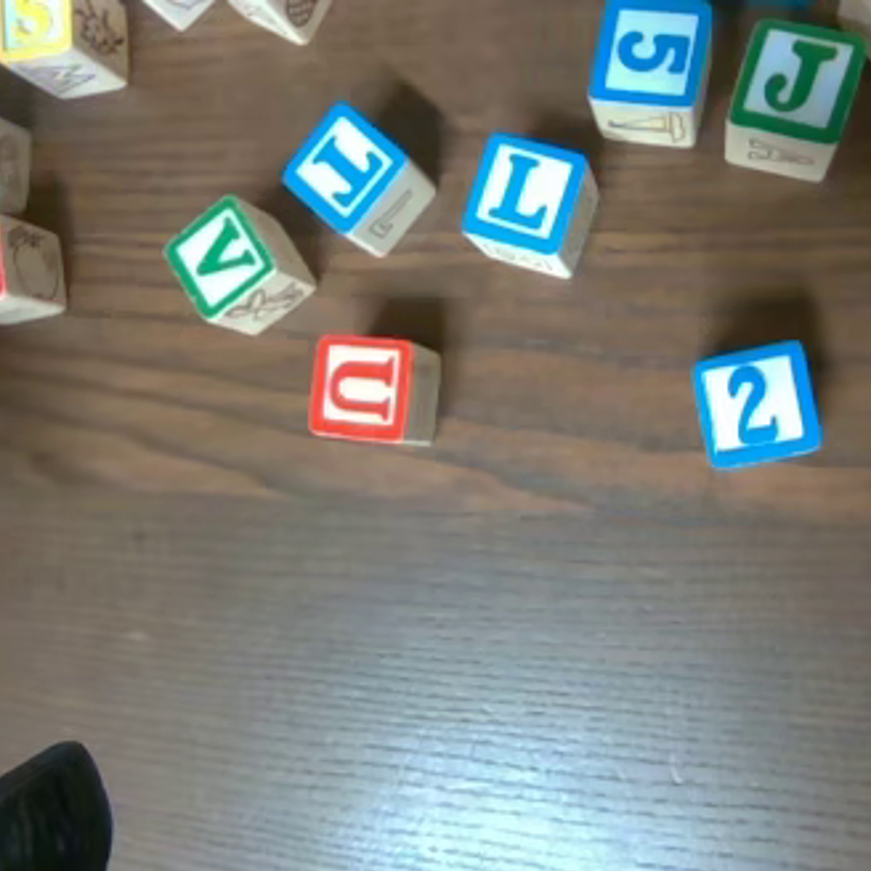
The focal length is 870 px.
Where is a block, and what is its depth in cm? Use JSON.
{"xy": [795, 94], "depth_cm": 22.8}
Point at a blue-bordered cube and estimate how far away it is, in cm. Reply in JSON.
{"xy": [351, 173], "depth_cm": 25.6}
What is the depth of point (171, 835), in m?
0.304
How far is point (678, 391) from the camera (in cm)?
26.5
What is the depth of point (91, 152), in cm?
31.1
